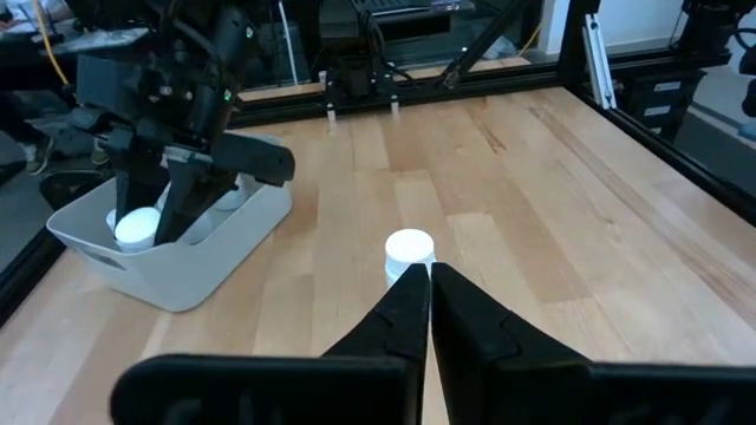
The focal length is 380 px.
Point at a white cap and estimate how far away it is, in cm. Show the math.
Position in the image: (410, 247)
Endpoints: (387, 259), (434, 245)
Apparent size = sqrt((434 - 387)**2 + (259 - 245)**2) = 49 px
Physical size ~ 3.6 cm
Depth = focal length * physical size / apparent size = 380 * 3.6 / 49 = 27.9 cm
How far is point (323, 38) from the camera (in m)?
0.571
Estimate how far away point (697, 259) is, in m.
0.334
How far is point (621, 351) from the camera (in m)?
0.274
